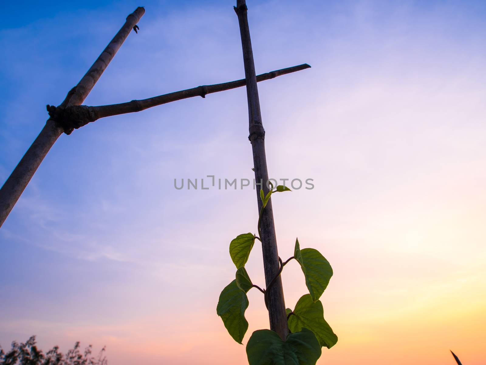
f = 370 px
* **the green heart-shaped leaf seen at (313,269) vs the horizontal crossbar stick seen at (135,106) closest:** The green heart-shaped leaf.
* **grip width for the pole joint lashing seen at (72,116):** 0.042 meters.
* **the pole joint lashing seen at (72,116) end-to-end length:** 0.075 meters.
